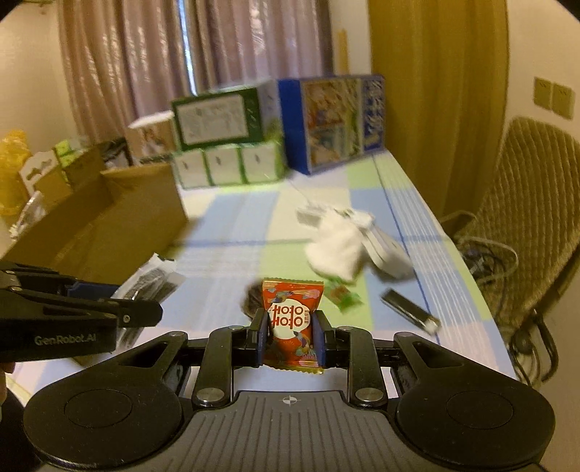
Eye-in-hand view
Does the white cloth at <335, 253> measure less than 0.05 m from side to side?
No.
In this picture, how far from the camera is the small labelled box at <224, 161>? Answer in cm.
Somewhere near 59 cm.
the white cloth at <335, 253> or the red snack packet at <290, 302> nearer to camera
That would be the red snack packet.
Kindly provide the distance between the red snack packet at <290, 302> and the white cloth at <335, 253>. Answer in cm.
Roughly 22 cm in a straight line.
